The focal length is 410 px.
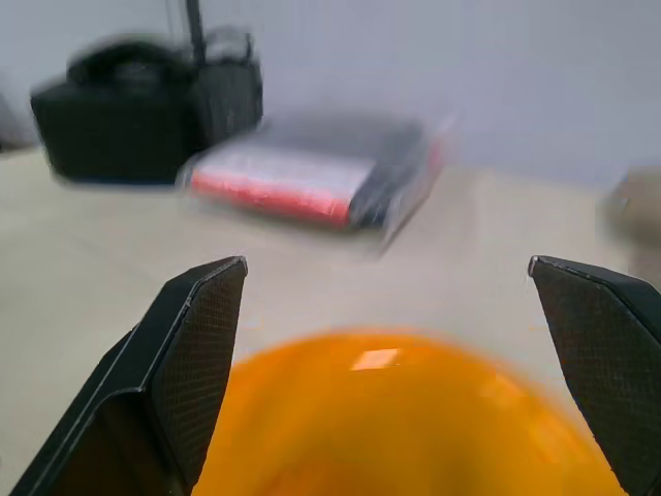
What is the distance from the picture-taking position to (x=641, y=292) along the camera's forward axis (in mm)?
70

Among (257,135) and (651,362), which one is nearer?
(651,362)

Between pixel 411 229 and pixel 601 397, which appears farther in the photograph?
pixel 411 229

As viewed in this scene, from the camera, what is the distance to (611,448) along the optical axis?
7.1 cm

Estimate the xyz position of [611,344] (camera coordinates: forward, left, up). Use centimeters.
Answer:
(7.1, -5.0, -1.7)

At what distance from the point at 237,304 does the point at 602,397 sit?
0.076 metres

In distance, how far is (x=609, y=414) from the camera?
72 millimetres

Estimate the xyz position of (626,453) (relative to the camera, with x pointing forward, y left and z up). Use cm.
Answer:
(6.7, -5.0, -3.4)

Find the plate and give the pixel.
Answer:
(394, 423)

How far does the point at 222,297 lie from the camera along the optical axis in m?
0.085

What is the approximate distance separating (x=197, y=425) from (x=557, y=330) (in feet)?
0.253

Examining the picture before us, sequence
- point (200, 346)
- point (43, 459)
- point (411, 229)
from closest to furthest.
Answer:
1. point (43, 459)
2. point (200, 346)
3. point (411, 229)

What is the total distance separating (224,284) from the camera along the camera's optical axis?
8.6cm

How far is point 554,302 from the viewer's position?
0.091 metres

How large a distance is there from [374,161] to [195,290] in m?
0.351

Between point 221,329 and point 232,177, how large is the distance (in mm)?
325

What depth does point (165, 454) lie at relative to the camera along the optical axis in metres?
0.062

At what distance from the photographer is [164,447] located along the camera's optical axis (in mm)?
61
